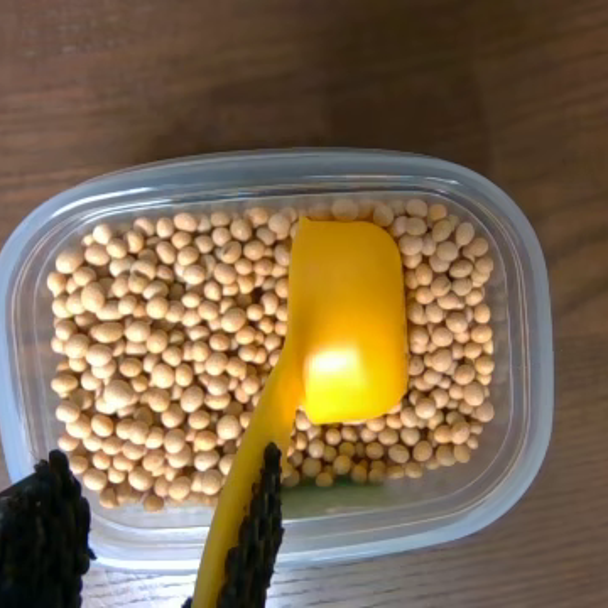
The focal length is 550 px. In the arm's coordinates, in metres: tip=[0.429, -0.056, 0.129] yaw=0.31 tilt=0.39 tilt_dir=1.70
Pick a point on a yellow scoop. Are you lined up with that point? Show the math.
Yellow scoop: at (340, 369)
Where the gripper would land: (325, 413)
Error right in the picture: about 0.003 m
Error up in the picture: about 0.014 m
Picture right, in the arm's axes = (cos(yaw), sin(yaw)) = (cos(0.31), sin(0.31)) = (0.952, 0.305)
Picture up, in the arm's axes = (-sin(yaw), cos(yaw)) = (-0.305, 0.952)
Move = error right * picture right + error up * picture up = 0.003 * (0.952, 0.305) + 0.014 * (-0.305, 0.952) = (-0.001, 0.014) m
New position = tip + move = (0.429, -0.056) + (-0.001, 0.014) = (0.428, -0.042) m
Length of the move = sqrt((-0.001)^2 + 0.014^2) = 0.014 m
Lined up (within 0.02 m)? 0.014 < 0.02, so yes
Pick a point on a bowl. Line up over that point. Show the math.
Bowl: at (352, 522)
Where the gripper would land: (325, 413)
Error right in the picture: about 0.008 m
Error up in the picture: about -0.036 m
Picture right, in the arm's axes = (cos(yaw), sin(yaw)) = (cos(0.31), sin(0.31)) = (0.952, 0.305)
Picture up, in the arm's axes = (-sin(yaw), cos(yaw)) = (-0.305, 0.952)
Move = error right * picture right + error up * picture up = 0.008 * (0.952, 0.305) + (-0.036) * (-0.305, 0.952) = (0.019, -0.032) m
New position = tip + move = (0.429, -0.056) + (0.019, -0.032) = (0.448, -0.088) m
Length of the move = sqrt(0.019^2 + (-0.032)^2) = 0.037 m
Lined up before the move (within 0.02 m)? 0.037 >= 0.02, so no
